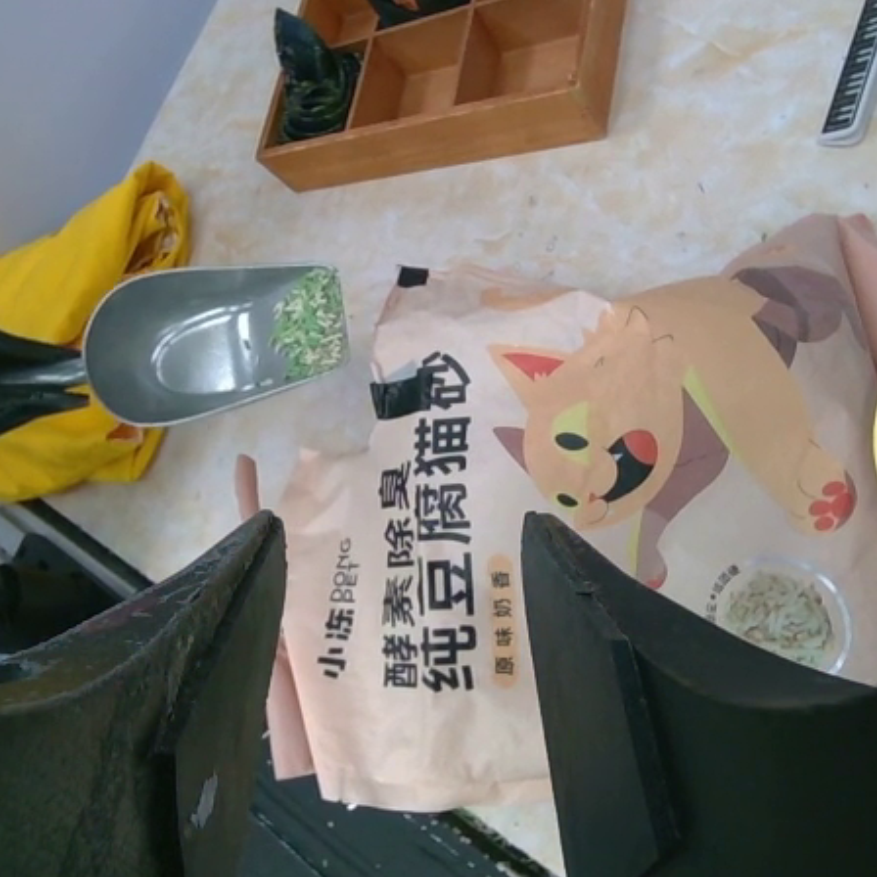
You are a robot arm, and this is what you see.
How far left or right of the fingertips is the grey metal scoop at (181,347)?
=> 12.9 centimeters left.
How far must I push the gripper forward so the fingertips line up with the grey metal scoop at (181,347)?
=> ~21.9 centimeters.
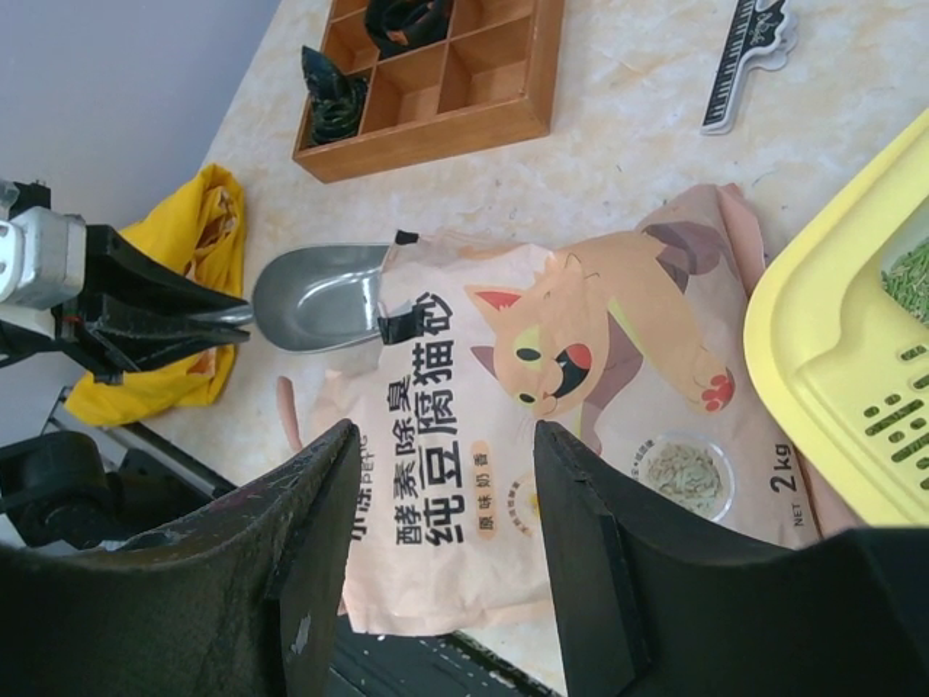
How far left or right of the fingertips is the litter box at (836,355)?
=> 16.5 centimeters right.
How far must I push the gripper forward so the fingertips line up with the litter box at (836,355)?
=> ~7.5 centimeters.
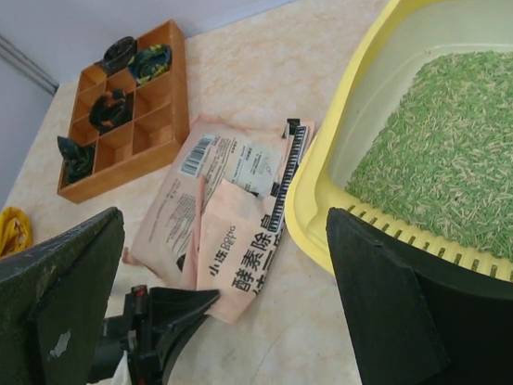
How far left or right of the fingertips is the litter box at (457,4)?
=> 25.8 centimeters right.
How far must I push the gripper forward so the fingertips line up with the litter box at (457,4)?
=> ~32.5 centimeters.
